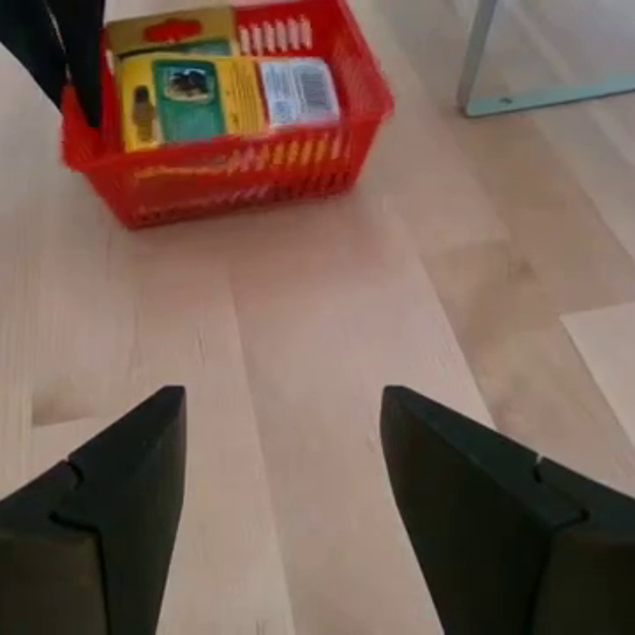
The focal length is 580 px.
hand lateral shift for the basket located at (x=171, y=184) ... left: 4.3cm
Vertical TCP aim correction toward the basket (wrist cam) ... up
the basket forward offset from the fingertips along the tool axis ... 18.5cm
